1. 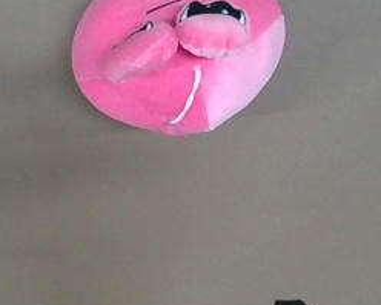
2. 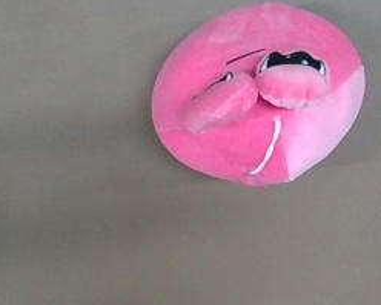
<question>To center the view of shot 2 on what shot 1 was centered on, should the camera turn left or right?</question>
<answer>right</answer>
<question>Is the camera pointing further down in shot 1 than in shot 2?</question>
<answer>yes</answer>
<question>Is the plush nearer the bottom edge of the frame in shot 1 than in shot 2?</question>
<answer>no</answer>
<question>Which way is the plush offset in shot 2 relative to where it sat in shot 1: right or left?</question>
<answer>right</answer>
